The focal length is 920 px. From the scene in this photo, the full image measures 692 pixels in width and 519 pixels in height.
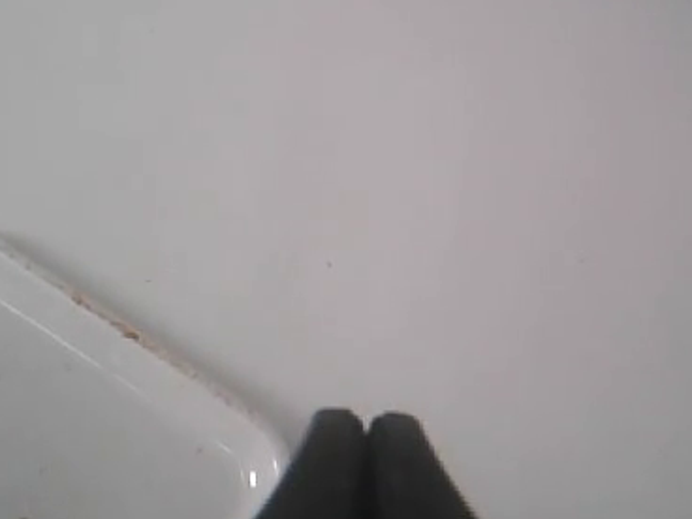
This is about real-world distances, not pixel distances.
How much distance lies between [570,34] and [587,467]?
244mm

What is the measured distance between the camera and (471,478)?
13.74 inches

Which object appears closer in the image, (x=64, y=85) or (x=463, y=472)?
(x=463, y=472)

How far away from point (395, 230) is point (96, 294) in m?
0.13

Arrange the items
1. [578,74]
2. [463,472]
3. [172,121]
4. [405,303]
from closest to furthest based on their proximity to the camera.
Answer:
[463,472]
[405,303]
[172,121]
[578,74]

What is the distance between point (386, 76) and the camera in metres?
0.46

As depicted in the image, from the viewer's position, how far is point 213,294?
1.233ft

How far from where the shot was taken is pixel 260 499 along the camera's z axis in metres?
0.33

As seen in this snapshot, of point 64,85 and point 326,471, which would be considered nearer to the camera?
point 326,471

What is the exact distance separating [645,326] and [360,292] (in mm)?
125

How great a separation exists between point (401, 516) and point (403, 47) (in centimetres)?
40.2

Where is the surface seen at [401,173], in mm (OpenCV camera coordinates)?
(26, -39, 425)

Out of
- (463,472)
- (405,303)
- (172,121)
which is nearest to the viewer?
(463,472)

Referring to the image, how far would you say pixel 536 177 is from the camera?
1.428ft

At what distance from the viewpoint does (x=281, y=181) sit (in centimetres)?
41.2

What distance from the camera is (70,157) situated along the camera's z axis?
1.321 ft

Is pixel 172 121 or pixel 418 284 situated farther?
pixel 172 121

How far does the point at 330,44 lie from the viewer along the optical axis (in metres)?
0.46

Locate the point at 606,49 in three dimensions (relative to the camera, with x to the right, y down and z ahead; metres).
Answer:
(0.139, -0.112, 0.491)

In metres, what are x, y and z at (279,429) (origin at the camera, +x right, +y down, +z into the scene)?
(-0.025, 0.064, 0.348)

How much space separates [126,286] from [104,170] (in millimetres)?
60

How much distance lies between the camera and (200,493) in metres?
0.33

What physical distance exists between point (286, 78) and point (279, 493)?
1.213 ft
